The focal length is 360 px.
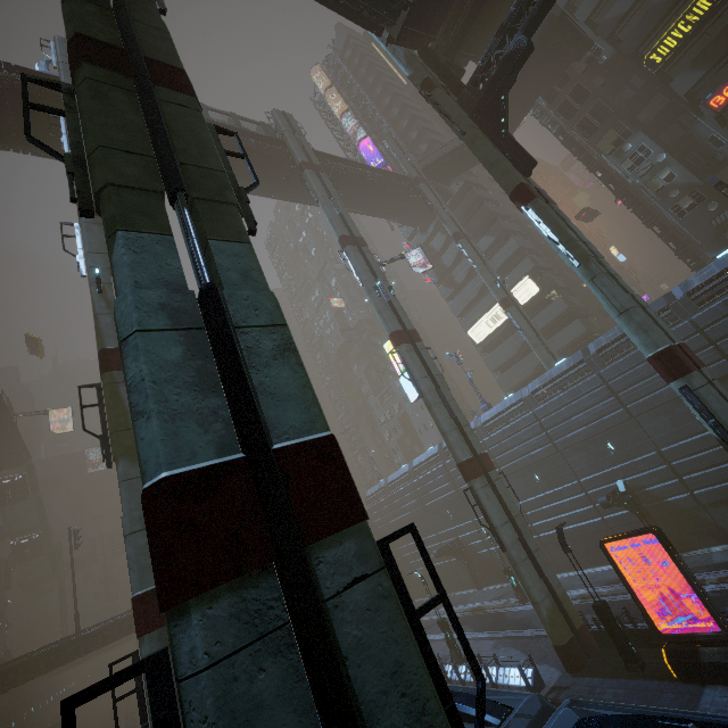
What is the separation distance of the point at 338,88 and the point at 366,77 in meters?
7.43

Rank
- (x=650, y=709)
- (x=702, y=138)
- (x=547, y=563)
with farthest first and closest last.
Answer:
(x=702, y=138), (x=547, y=563), (x=650, y=709)

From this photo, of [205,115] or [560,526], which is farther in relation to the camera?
[205,115]

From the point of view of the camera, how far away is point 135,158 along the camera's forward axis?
5.84 meters

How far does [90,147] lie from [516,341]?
1705 inches

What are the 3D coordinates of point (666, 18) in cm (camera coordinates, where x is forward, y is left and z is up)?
(2850, -2365, 2703)

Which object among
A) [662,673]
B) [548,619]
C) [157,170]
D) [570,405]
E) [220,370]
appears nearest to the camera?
[220,370]

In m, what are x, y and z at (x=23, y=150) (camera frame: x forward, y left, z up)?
(25.75, 24.10, 15.09)

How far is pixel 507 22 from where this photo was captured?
17000 millimetres

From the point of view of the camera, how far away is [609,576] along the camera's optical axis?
81.5 feet

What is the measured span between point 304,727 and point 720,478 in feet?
92.9

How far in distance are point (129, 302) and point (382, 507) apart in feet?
158

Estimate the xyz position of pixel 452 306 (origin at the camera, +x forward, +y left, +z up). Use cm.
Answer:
(4984, -1207, 787)

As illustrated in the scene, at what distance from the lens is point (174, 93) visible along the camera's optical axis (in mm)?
7445

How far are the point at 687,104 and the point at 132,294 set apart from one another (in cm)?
4402

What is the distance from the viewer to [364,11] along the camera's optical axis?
1725cm

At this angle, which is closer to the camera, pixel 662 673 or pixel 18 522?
pixel 662 673

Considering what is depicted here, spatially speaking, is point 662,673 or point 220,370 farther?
point 662,673

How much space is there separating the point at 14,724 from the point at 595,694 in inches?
2385

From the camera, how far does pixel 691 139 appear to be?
30.0m

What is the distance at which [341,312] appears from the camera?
241 feet

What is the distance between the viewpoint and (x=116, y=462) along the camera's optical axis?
12.6m

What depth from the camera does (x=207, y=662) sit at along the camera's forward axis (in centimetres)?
293
